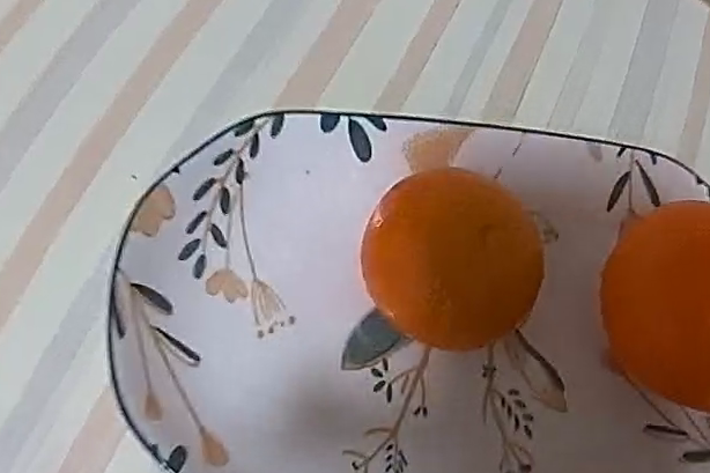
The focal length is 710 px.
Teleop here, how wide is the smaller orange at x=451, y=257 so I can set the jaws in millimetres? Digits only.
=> 65
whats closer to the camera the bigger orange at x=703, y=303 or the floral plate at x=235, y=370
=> bigger orange
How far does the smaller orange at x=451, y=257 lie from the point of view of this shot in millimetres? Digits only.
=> 227
